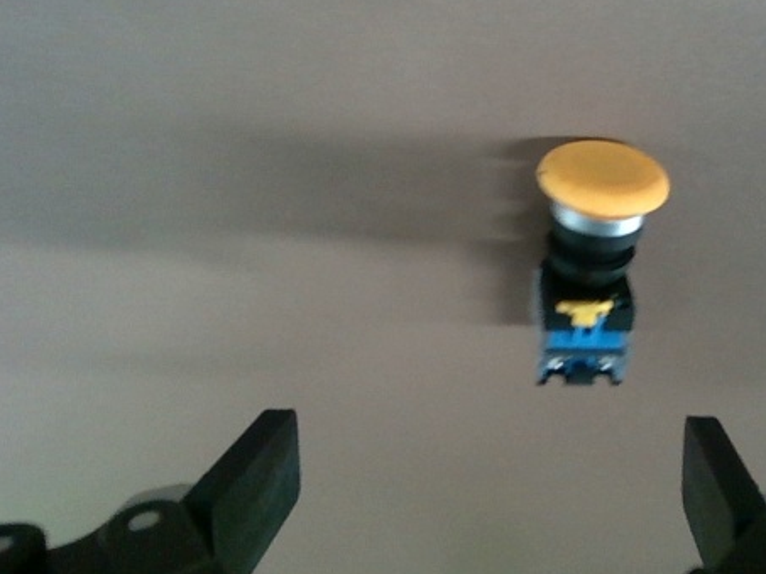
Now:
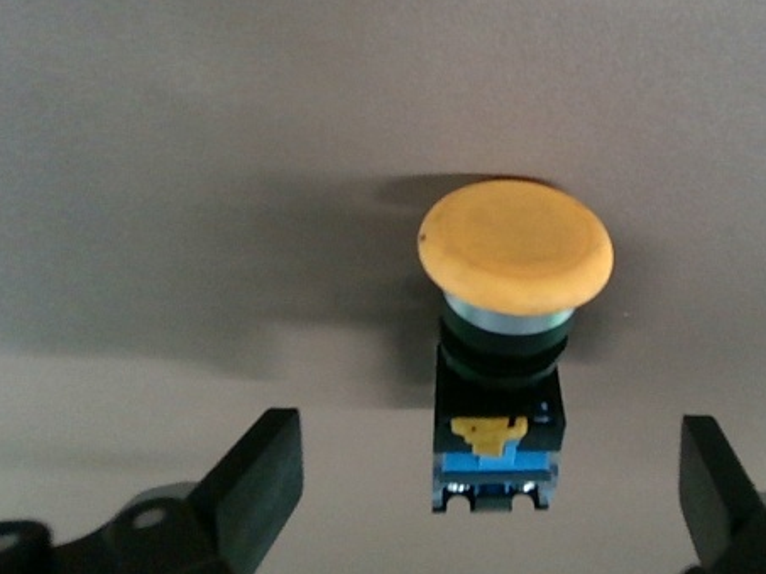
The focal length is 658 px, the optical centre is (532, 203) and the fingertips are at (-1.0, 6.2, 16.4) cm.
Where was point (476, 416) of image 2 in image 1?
[574, 300]
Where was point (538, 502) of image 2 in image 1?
[613, 378]
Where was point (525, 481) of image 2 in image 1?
[604, 359]
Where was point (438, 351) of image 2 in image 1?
[544, 263]
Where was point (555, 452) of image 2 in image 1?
[628, 332]
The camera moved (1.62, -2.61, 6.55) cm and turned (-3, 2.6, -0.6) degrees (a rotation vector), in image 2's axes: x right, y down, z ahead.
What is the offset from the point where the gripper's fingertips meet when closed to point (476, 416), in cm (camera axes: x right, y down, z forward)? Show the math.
Same point in image 1: (574, 300)
Lens distortion: small
Corrected for the turn = (574, 300) rotated by (3, -2.6, 0.6) degrees = (543, 265)
Parallax in y = 265 - 416 = -151 px
Pixels from centre = 265 - 203 = 62 px
Depth = (focal length * move down - pixels from centre * move ahead) / parallax = (658 * (-2.61) - 62 * 6.55) / (-151) = (-1717.38 - 406.1) / (-151) = -2123.48 / (-151) = 14.1 cm
Right of the camera = (x - centre x) * depth / focal length = (476 - 532) * 14.1 / 658 = -1.2 cm
Down from the camera = (y - centre y) * depth / focal length = (416 - 203) * 14.1 / 658 = 4.6 cm
Offset = (right, down, depth) - fingertips = (-1.2, 4.6, 14.1) - (-1.0, 6.2, 16.4) = (-0.2, -1.6, -2.3) cm
Would closing now pinch that exact spot? no
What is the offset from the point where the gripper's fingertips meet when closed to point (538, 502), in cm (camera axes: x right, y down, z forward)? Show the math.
Same point in image 1: (613, 378)
Lens distortion: small
Corrected for the turn = (613, 378) rotated by (3, -2.6, 0.6) degrees = (580, 342)
Parallax in y = 342 - 502 = -160 px
Pixels from centre = 342 - 203 = 139 px
Depth = (focal length * move down - pixels from centre * move ahead) / parallax = (658 * (-2.61) - 139 * 6.55) / (-160) = (-1717.38 - 910.45) / (-160) = -2627.83 / (-160) = 16.4 cm
Right of the camera = (x - centre x) * depth / focal length = (538 - 532) * 16.4 / 658 = 0.1 cm
Down from the camera = (y - centre y) * depth / focal length = (502 - 203) * 16.4 / 658 = 7.5 cm
Offset = (right, down, depth) - fingertips = (0.1, 7.5, 16.4) - (-1.0, 6.2, 16.4) = (1.1, 1.3, 0.0) cm
Would closing now pinch that exact spot? maybe
